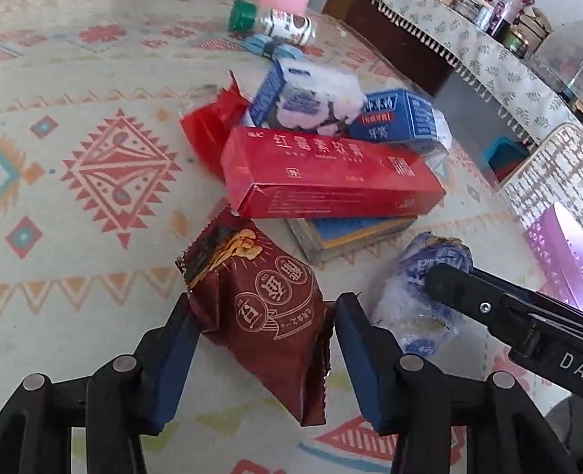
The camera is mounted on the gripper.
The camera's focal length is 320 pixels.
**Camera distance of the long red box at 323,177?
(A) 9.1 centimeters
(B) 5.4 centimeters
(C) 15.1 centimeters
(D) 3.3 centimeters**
(C) 15.1 centimeters

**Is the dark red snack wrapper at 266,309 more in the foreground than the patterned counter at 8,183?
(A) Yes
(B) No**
(A) Yes

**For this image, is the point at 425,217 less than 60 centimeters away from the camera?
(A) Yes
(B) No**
(A) Yes

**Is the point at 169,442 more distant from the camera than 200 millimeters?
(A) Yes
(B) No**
(B) No

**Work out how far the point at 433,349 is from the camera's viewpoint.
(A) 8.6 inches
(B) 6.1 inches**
(B) 6.1 inches

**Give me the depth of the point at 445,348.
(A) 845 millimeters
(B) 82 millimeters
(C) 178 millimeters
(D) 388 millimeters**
(C) 178 millimeters

